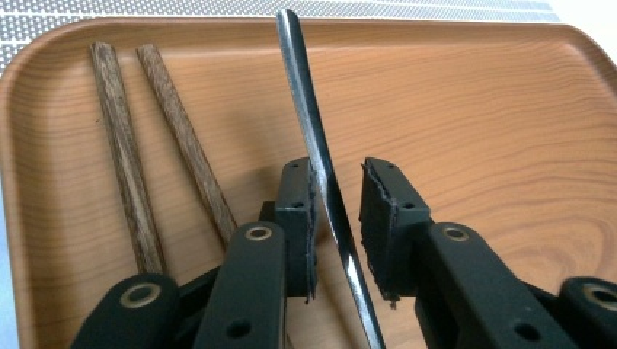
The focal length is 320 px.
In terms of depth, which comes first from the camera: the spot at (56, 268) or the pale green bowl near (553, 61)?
not in this picture
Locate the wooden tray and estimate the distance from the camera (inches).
(472, 109), 7.1 inches
